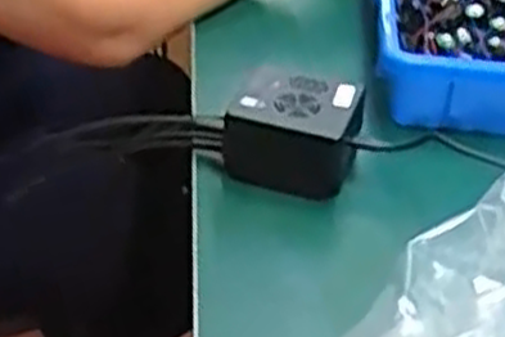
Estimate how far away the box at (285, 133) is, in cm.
68.6
